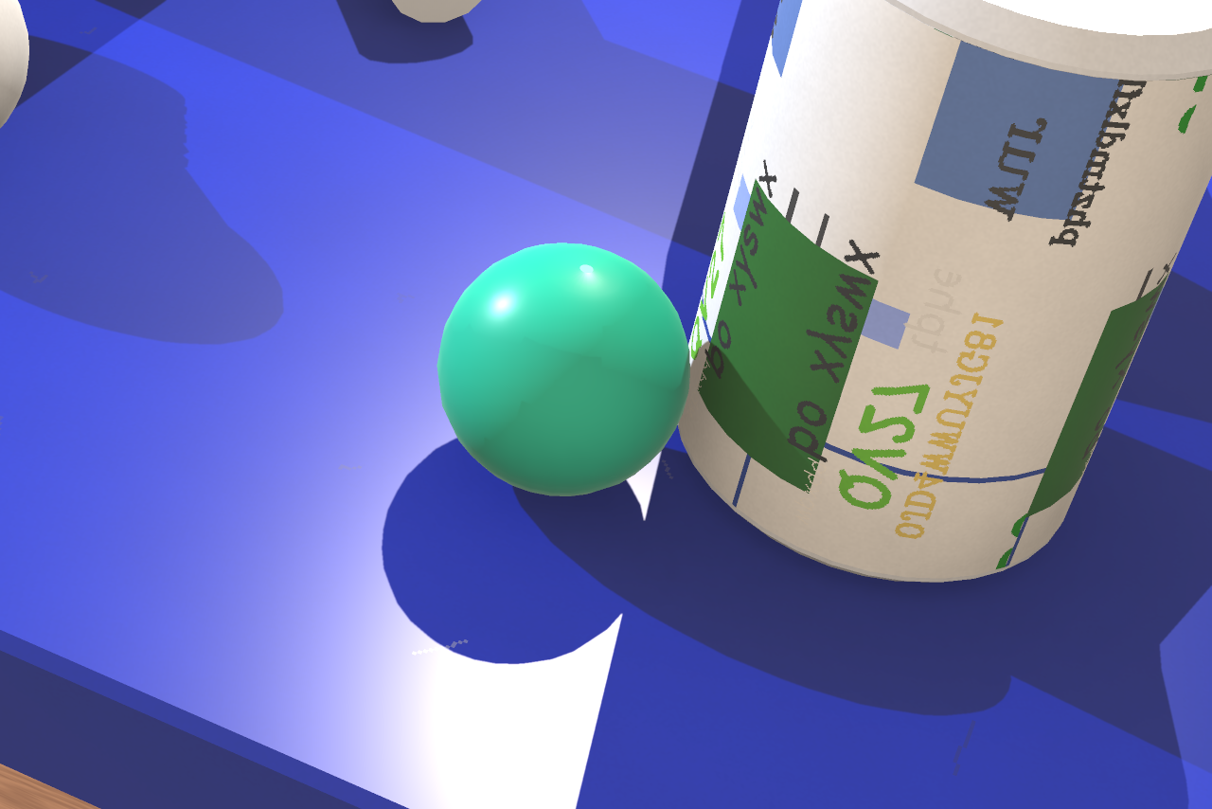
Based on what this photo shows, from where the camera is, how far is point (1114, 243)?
13.37 inches

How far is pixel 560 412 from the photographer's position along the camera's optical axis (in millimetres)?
359

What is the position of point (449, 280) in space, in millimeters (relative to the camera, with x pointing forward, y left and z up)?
(428, 30, 24)

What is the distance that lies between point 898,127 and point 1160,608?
0.11 m

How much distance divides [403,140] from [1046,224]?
0.557ft

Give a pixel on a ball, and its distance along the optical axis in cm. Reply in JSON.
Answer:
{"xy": [563, 369], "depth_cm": 35.8}

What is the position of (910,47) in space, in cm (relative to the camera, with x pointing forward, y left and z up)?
(32.3, -4.4, 5.1)

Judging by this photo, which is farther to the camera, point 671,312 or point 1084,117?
point 671,312

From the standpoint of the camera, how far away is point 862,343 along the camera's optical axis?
35.3cm

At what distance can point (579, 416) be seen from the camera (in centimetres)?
35.9

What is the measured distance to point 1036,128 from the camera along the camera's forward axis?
1.058ft

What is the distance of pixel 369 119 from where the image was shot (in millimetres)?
465

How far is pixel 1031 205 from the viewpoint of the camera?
1.086 ft

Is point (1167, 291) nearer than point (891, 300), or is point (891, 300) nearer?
point (891, 300)

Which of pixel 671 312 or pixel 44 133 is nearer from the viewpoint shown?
pixel 671 312

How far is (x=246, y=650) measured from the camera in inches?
13.63

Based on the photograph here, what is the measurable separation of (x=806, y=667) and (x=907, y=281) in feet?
0.22

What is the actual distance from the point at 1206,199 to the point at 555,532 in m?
0.20
